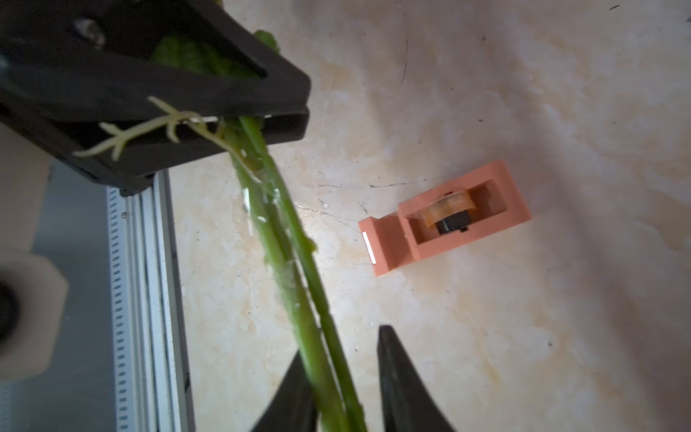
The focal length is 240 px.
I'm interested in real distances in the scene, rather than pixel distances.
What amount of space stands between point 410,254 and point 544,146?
14.6 cm

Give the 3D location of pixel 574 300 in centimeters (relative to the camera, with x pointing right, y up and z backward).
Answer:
(18.0, -6.5, -19.2)

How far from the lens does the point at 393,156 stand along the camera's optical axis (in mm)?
258

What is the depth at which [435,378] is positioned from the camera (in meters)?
0.22

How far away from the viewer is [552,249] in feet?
0.66

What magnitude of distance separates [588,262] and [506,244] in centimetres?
5.6

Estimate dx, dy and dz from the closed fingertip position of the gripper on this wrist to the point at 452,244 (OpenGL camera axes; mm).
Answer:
(77, 28, -84)

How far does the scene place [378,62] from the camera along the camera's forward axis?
0.28 meters

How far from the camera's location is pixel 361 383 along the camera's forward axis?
0.24 meters

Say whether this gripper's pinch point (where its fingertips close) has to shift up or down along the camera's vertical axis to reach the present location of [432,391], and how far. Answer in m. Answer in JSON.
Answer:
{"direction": "down", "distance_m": 0.102}

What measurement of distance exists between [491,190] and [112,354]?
0.57 m

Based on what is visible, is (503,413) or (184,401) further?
(184,401)

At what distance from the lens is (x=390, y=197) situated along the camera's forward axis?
0.834ft

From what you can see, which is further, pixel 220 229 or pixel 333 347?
pixel 220 229

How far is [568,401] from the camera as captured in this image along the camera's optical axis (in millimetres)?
186

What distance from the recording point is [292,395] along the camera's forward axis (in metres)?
0.07

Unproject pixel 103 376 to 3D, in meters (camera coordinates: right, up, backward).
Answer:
(-0.389, -0.242, -0.383)

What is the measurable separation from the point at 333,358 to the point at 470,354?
19.5 centimetres

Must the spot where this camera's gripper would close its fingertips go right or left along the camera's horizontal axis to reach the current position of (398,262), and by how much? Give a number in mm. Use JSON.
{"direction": "right", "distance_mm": 42}

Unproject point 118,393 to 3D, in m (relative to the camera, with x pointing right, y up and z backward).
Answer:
(-0.353, -0.260, -0.371)

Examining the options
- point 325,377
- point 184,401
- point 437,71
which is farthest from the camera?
point 184,401

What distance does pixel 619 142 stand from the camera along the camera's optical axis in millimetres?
192

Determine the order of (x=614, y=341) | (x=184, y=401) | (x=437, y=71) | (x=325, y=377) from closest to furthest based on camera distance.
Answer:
1. (x=325, y=377)
2. (x=614, y=341)
3. (x=437, y=71)
4. (x=184, y=401)

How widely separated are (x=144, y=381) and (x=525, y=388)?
0.48 m

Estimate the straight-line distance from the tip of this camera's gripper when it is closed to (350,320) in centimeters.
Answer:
17.0

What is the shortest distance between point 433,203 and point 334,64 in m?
0.21
